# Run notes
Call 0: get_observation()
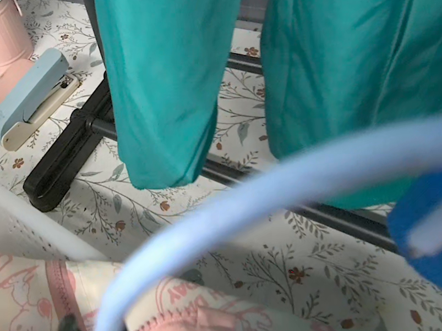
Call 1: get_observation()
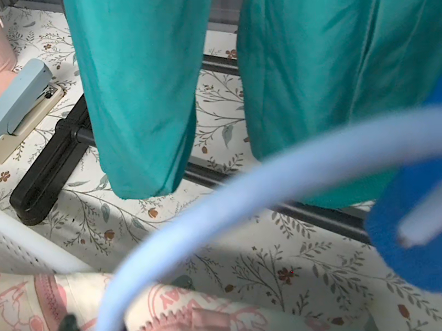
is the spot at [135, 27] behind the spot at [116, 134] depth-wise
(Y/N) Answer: N.
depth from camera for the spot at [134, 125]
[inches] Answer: Around 6 in.
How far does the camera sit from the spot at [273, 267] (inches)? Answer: Around 15 in.
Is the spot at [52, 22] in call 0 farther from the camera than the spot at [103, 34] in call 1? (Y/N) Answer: Y.
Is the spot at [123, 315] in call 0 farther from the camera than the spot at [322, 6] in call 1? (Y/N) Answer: N.
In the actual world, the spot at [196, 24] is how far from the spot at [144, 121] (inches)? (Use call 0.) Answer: Around 2 in.
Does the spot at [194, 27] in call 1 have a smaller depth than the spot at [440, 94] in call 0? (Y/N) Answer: Y.
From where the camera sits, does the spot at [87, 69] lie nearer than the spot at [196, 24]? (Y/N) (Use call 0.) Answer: N.
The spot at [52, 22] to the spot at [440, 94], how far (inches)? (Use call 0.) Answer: Around 24 in.
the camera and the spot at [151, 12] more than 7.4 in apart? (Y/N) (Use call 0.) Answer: N.
